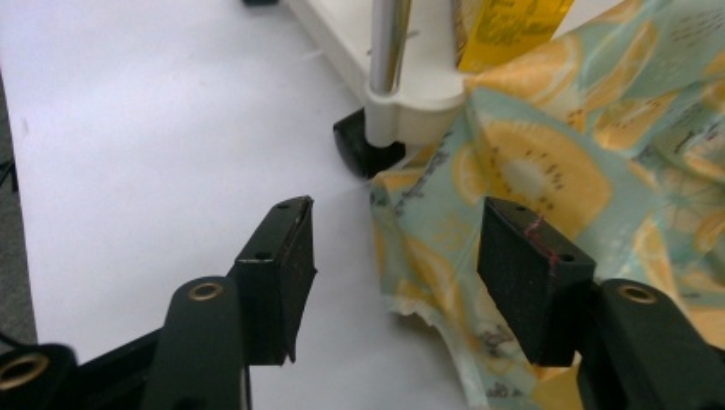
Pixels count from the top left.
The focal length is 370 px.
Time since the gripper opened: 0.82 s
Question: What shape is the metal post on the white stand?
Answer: It is a straight, rounded pole.

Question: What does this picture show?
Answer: A black robot gripper is open above a white surface, with a fruit-patterned sheet of material and the corner of a white wheeled stand in front of it.

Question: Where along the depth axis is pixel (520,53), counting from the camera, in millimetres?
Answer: roughly 184 mm

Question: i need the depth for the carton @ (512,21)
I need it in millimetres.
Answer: roughly 169 mm

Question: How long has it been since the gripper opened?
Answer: 0.82 s

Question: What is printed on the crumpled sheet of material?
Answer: Yellow and orange fruit slices

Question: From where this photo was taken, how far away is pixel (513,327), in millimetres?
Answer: roughly 84 mm

